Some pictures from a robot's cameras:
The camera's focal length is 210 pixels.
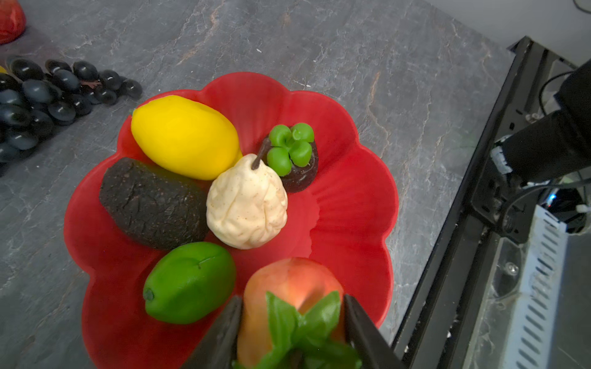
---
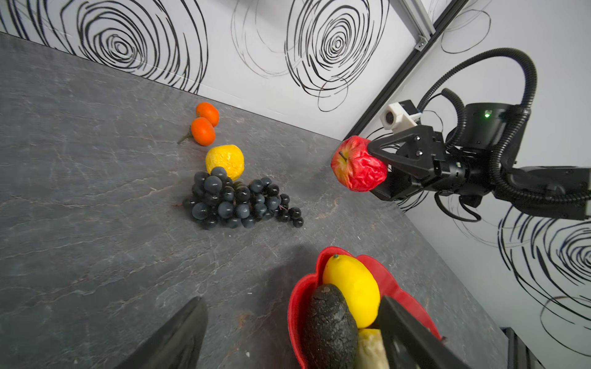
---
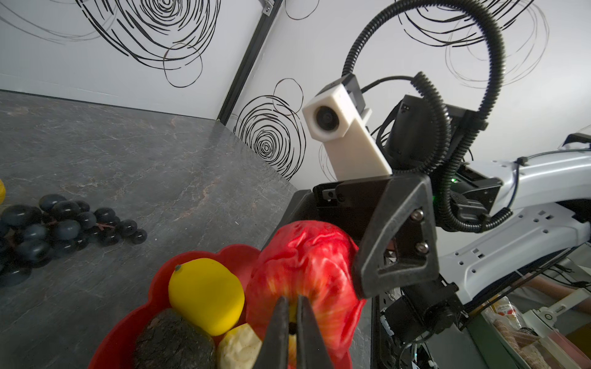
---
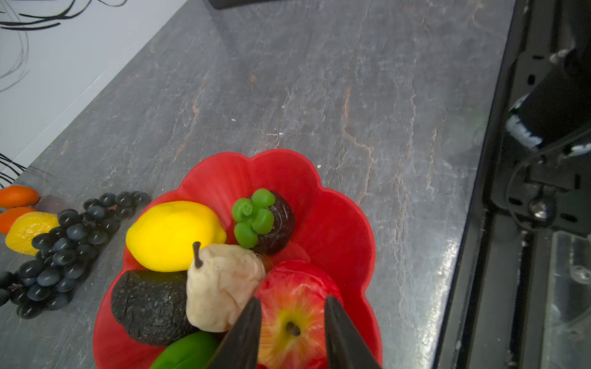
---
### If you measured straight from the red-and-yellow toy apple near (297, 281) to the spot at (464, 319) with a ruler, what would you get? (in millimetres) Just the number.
152

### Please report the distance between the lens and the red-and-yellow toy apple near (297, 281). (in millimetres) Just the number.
132

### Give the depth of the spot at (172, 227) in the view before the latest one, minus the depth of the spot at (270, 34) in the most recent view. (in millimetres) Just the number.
-90

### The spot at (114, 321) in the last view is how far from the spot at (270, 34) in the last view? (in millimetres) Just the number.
469

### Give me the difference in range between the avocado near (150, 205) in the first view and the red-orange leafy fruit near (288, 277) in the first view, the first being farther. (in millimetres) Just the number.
57

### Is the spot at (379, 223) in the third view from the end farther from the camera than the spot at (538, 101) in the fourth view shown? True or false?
true

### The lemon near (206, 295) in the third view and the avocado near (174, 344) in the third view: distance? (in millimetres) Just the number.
43

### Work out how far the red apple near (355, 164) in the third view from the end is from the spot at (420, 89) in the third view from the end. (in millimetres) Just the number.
654

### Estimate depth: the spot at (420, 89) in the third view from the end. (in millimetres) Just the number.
728

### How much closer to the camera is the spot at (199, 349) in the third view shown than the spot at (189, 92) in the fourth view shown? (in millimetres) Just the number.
220

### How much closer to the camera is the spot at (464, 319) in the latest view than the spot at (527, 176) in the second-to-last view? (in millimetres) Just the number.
79

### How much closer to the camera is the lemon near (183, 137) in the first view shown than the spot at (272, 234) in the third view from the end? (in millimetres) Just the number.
155

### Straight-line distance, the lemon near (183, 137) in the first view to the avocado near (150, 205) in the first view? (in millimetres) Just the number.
52

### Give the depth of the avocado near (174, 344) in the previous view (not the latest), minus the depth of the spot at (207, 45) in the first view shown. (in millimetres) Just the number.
-135

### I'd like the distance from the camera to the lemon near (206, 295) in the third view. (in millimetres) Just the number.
197

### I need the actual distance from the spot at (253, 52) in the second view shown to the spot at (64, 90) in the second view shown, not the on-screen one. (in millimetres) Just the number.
357

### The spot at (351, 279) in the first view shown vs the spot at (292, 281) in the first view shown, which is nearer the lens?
spot at (292, 281) in the first view shown

